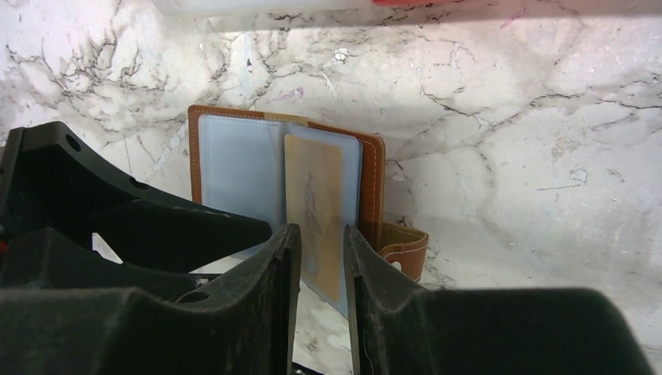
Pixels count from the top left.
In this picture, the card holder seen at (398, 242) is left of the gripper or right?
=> right
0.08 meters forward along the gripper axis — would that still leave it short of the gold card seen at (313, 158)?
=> no
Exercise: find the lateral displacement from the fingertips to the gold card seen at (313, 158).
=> 0.004 meters to the left
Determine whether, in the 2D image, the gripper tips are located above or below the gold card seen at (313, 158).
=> below
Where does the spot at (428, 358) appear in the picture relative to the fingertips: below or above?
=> below
